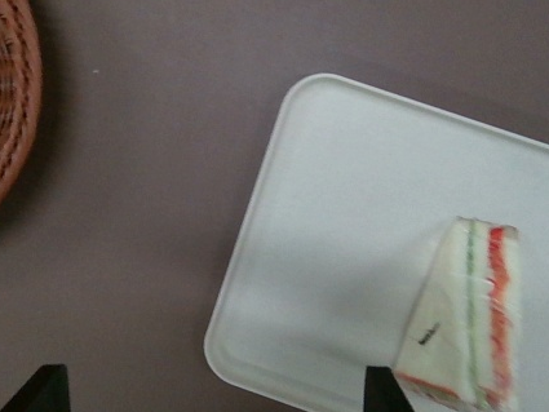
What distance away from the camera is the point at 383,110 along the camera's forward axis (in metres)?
0.39

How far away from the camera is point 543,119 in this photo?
384 millimetres

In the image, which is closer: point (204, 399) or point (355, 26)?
point (355, 26)

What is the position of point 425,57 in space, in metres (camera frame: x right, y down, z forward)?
(0.115, -0.113, 0.386)

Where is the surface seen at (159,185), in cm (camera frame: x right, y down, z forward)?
(-9.5, -1.7, 41.2)

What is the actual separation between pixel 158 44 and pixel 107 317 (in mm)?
233

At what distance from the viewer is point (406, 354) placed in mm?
399

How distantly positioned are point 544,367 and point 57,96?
17.80 inches

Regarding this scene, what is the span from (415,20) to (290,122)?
0.12 m

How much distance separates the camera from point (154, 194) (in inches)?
16.28

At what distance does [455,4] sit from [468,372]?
0.27 metres

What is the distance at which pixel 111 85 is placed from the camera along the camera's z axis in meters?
0.41

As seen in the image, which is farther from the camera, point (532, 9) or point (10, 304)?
point (10, 304)

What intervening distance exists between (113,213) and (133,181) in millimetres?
33

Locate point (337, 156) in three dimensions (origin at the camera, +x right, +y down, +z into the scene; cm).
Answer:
(4.9, -3.9, 39.8)

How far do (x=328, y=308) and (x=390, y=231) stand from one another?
8.0cm

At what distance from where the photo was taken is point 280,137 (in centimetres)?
39.8

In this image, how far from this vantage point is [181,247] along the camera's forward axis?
417 millimetres

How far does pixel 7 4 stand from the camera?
0.35 m

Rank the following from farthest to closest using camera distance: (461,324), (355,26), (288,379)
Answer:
(288,379) > (355,26) > (461,324)

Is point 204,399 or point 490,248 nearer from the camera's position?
point 490,248

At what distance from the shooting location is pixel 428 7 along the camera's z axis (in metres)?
0.38

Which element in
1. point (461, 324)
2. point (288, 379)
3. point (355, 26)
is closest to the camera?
point (461, 324)
